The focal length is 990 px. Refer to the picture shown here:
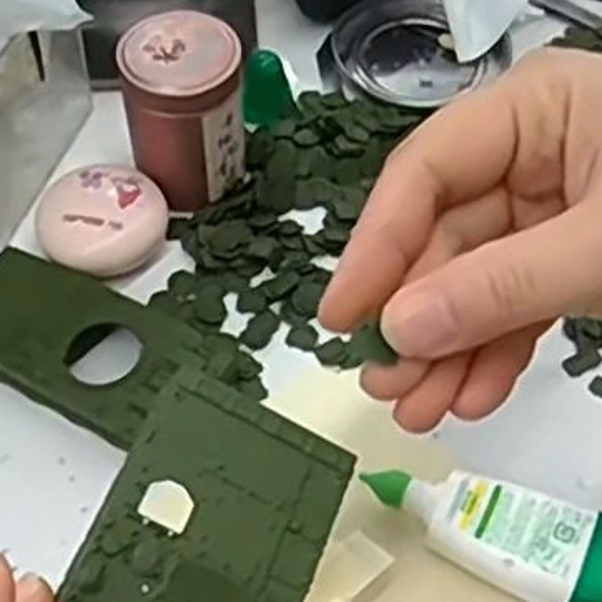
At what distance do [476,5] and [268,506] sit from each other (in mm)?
314

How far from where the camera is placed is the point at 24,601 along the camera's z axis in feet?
0.623

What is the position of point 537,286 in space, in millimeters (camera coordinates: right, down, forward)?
(51, -3, 212)

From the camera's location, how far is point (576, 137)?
0.228 m

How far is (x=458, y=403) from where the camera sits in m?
0.229

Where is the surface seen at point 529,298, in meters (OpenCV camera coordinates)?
(0.049, 0.000, 0.212)

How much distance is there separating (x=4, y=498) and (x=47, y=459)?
0.019 metres

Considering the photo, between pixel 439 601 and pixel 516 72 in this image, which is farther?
pixel 439 601

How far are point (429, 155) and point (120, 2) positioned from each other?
29.3 centimetres

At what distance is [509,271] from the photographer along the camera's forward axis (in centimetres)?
21.3

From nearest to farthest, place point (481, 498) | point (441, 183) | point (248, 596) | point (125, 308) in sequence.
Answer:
point (248, 596) → point (441, 183) → point (481, 498) → point (125, 308)

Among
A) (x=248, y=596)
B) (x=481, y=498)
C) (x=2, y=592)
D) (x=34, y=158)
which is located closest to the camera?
(x=2, y=592)

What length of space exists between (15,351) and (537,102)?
0.199 metres

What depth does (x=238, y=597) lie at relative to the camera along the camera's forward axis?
19.8 cm

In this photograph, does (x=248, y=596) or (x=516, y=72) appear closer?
(x=248, y=596)

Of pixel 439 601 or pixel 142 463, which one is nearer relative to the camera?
pixel 142 463

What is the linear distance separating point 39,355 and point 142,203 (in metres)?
0.081

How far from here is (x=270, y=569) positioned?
0.667 ft

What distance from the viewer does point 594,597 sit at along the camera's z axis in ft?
0.953

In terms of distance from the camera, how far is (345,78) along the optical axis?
44.3 centimetres

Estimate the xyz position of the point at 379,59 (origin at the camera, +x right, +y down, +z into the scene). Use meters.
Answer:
(0.036, -0.111, 0.459)

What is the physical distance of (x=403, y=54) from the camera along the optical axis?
0.462m

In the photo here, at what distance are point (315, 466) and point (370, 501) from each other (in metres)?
0.110
